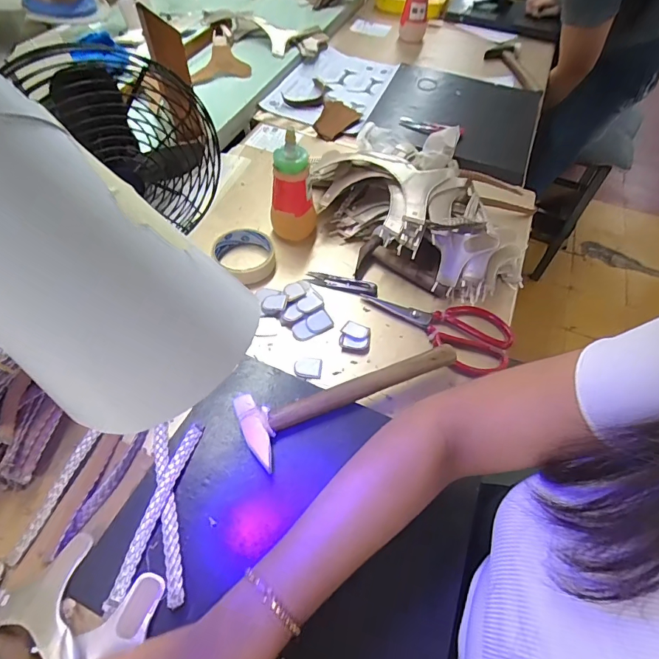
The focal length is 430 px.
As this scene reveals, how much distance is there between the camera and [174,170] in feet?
1.336

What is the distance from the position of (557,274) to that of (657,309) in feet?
1.225

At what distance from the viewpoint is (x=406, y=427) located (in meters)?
0.344

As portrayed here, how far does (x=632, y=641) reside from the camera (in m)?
0.182

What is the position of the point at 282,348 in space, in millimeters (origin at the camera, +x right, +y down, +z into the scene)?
(-58, 24, 525)

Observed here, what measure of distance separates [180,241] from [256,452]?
0.948 ft

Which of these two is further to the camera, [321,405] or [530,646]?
[321,405]

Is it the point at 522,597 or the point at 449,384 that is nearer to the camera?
the point at 522,597

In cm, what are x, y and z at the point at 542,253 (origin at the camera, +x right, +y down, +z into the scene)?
(74.0, -26.4, 148.3)

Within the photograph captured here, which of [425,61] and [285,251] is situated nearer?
[285,251]

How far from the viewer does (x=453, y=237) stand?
1.856 ft

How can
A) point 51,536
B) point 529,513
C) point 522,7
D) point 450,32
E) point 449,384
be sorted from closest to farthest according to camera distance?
point 529,513 < point 51,536 < point 449,384 < point 450,32 < point 522,7

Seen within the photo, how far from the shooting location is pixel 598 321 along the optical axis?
1486mm

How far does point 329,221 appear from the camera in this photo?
2.125ft

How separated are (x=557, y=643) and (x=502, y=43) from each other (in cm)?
123.6

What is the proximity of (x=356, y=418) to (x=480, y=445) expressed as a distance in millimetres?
168

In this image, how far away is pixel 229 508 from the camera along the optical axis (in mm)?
397

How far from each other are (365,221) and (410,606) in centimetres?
47.5

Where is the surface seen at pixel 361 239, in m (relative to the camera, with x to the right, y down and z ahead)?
(0.049, -0.135, 0.638)

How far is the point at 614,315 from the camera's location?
151.2cm

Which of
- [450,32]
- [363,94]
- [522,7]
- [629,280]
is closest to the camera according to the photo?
[363,94]

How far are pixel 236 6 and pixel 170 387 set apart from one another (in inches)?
50.10

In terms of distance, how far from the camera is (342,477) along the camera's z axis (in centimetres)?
32.9
